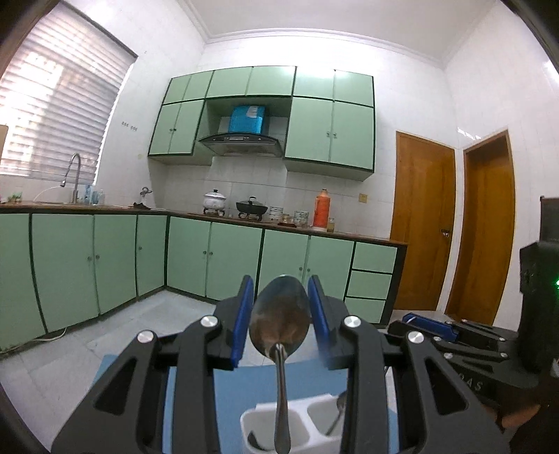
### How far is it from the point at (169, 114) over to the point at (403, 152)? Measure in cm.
268

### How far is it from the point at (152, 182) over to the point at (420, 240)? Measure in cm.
319

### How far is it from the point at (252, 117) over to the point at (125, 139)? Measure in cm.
135

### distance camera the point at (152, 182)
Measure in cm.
220

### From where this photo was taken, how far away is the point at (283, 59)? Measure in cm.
220

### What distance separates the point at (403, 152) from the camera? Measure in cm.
205

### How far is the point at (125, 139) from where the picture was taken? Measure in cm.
161

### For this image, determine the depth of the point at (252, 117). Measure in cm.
197

